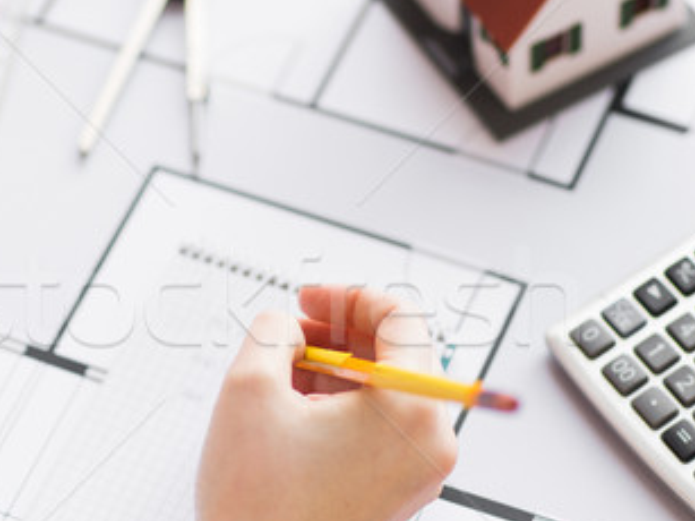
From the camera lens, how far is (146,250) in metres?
0.79

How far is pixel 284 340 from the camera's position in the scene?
2.20 feet

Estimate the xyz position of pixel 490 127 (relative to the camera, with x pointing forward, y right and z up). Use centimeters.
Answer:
(83, 9, 8)

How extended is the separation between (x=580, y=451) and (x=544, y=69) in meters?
0.24

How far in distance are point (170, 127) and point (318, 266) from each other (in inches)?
5.4

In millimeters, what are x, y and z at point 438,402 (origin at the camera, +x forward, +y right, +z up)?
(665, 45, -71)

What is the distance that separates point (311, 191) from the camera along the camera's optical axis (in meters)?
0.81

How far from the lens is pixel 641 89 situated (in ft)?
2.77

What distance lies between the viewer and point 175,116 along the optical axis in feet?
2.75

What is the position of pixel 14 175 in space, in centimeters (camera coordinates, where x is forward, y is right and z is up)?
(82, -21, 5)

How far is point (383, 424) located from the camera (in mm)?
654

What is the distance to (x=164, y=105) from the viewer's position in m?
0.84

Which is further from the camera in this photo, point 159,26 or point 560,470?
point 159,26

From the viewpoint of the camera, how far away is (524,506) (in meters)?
0.72

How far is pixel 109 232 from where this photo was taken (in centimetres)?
80

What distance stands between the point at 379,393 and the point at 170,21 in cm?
34

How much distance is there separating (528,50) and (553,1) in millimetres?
36

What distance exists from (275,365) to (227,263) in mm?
137

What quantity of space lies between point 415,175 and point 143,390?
0.70ft
